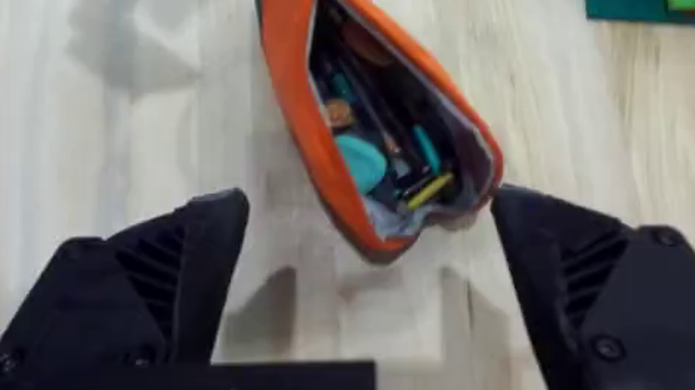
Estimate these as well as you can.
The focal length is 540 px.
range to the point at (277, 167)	0.387 meters
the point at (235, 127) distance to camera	0.391 meters
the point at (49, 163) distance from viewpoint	0.381 meters
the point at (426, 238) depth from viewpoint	0.381 meters
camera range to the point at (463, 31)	0.416 meters
